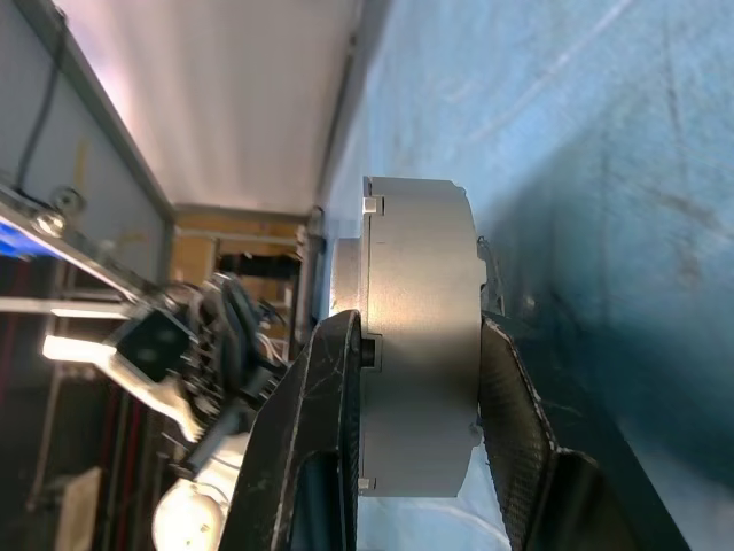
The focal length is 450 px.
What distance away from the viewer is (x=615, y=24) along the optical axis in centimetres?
10.9

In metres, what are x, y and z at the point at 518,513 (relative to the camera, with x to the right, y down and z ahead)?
(0.024, 0.037, 0.069)

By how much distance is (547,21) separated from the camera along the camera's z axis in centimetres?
13.9

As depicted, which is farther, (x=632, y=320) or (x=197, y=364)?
(x=197, y=364)

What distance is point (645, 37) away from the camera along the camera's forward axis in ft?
0.33

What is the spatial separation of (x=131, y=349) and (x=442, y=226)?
21.5 cm

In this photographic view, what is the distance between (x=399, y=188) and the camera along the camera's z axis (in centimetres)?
10.7

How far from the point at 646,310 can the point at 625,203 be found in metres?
0.03

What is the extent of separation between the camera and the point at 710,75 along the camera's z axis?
0.08m

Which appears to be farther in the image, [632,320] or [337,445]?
[632,320]

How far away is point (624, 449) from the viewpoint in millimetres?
60

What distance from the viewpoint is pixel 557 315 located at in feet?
0.40

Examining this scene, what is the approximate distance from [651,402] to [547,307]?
4.2 centimetres

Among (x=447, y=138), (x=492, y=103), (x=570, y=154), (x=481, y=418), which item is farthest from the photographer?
(x=447, y=138)

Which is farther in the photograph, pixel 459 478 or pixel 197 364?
pixel 197 364

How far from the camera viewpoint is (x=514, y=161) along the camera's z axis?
0.507ft

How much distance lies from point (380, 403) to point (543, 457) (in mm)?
34

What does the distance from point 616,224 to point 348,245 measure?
0.204ft

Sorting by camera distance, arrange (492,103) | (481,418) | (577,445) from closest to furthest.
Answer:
(577,445) < (481,418) < (492,103)

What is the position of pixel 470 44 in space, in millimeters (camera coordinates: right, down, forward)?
(48, -103, 200)

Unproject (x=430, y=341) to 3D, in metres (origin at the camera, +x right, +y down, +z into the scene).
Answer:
(0.013, 0.013, 0.086)

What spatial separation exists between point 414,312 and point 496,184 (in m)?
0.10

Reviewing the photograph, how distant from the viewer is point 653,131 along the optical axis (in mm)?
96
